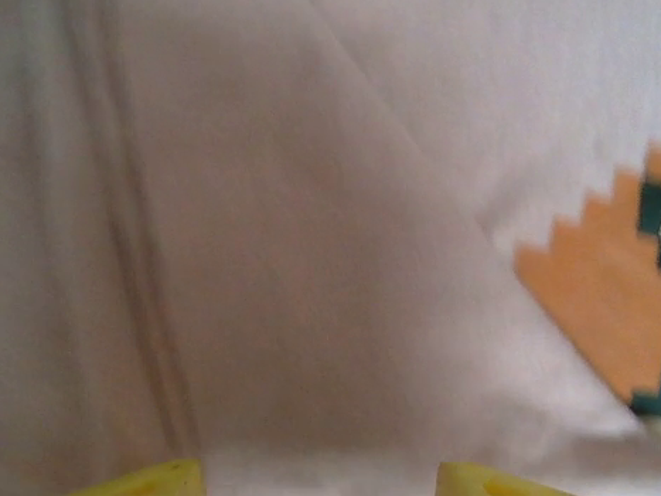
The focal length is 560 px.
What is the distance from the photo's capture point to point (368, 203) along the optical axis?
0.115 meters

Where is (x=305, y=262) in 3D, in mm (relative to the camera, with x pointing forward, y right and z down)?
(112, -5, 3)

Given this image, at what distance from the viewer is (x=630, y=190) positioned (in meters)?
0.129

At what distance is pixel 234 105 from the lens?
0.354 ft

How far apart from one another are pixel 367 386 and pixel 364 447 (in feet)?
0.043

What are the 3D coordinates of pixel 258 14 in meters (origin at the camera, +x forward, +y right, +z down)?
(0.108, -0.014, -0.044)

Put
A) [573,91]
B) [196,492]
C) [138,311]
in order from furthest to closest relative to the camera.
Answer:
[573,91], [138,311], [196,492]

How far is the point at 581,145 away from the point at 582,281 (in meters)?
0.030

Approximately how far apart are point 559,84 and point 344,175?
0.052 metres

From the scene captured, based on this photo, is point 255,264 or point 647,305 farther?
point 647,305

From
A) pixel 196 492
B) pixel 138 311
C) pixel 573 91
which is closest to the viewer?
pixel 196 492

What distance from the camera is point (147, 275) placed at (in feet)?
0.343

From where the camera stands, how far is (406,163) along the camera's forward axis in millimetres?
117

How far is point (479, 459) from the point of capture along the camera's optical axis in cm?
12.3

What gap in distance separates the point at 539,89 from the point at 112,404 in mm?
109

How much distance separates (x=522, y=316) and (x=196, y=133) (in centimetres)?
7.9

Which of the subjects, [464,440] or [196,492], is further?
[464,440]

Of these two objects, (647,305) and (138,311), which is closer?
(138,311)

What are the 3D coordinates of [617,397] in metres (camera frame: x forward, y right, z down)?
(0.131, 0.067, 0.035)

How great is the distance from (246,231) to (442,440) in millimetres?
62

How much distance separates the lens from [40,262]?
100 millimetres

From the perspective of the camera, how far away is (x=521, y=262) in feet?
0.404

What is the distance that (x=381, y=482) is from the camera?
117mm
